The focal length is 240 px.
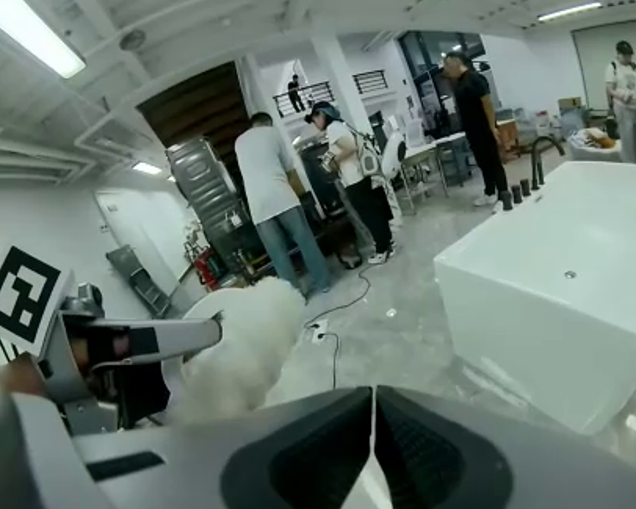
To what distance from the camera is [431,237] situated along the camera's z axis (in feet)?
7.192

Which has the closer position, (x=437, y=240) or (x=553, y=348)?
(x=553, y=348)

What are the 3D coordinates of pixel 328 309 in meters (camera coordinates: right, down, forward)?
(0.077, 0.454, 1.938)

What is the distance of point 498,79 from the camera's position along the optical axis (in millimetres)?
4237

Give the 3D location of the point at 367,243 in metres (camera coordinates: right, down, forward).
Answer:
(0.589, -0.137, 2.812)

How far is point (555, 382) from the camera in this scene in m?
0.449

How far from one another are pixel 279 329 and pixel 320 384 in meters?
1.259

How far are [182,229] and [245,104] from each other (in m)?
4.244

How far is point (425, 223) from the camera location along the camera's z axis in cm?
257.4

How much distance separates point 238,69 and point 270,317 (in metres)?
3.717

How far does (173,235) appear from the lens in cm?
551.4

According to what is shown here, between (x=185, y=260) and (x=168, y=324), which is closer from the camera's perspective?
(x=168, y=324)

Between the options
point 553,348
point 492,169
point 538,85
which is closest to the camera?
point 553,348

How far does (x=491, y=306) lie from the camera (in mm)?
624

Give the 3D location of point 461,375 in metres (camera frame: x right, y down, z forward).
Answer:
(0.645, 0.565, 0.879)

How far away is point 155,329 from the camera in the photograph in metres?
0.158

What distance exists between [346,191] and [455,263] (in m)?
1.537

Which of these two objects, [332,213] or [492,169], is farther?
[332,213]

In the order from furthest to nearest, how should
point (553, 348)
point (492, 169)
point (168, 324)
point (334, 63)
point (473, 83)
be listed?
point (334, 63), point (492, 169), point (473, 83), point (553, 348), point (168, 324)

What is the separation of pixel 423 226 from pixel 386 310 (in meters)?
1.391

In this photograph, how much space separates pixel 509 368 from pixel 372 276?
145.6 centimetres

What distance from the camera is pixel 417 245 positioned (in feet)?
7.189

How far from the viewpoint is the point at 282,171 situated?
6.357 ft
